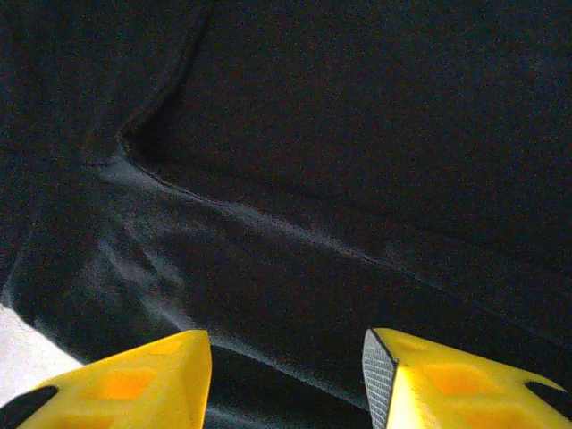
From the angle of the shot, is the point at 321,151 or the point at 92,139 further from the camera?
the point at 92,139

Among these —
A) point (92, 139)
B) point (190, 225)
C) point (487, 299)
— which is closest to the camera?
point (487, 299)

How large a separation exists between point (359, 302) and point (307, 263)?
0.026 meters

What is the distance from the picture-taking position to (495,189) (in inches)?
4.70

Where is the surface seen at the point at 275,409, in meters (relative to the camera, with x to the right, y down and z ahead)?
(-0.003, 0.083, 0.149)

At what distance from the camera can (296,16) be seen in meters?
0.147

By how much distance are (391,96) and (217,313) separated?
116mm

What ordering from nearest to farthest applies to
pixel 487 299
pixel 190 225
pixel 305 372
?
pixel 487 299 → pixel 305 372 → pixel 190 225

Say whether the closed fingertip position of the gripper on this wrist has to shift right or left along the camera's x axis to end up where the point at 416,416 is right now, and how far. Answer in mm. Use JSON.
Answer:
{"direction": "right", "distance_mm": 22}

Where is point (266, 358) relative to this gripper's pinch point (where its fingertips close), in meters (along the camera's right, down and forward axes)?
(-0.008, 0.025, 0.055)

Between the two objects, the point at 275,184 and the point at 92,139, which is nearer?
the point at 275,184

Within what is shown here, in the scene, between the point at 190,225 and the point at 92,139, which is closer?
the point at 190,225

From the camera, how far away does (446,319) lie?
124 mm

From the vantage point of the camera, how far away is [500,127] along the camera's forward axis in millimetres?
118

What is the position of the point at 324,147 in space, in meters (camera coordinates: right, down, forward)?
(0.018, -0.028, 0.143)

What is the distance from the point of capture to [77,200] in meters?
0.201

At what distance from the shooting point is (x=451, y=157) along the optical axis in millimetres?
125

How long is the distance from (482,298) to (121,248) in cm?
16.6

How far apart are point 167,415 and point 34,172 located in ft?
0.705

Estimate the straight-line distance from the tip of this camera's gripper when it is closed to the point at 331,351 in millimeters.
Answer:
54

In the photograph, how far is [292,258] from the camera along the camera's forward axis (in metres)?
0.148

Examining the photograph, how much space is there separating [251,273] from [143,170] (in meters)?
0.073

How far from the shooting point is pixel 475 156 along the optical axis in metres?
0.122

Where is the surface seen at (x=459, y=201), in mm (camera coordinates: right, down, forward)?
(63, -5, 124)

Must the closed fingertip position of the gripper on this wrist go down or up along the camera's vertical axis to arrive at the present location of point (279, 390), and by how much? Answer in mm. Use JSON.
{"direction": "down", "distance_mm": 40}

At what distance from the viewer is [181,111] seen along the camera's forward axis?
17.1cm

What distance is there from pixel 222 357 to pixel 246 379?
0.58 inches
